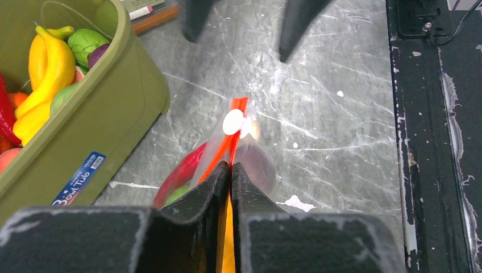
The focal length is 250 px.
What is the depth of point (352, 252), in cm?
3.1
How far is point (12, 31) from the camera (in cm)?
38.7
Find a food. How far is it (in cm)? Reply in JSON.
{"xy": [86, 40], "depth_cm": 40.6}
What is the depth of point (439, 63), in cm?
35.2
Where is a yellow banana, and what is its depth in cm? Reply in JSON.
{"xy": [37, 54], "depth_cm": 39.9}
